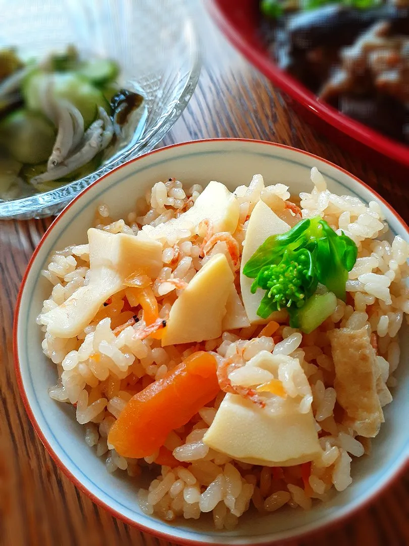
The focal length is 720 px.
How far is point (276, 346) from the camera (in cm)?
20.1
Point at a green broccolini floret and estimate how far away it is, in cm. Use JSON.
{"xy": [300, 266], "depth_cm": 19.7}
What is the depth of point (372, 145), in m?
0.24
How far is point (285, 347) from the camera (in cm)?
19.9
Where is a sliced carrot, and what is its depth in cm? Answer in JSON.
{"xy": [164, 407], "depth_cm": 19.8}
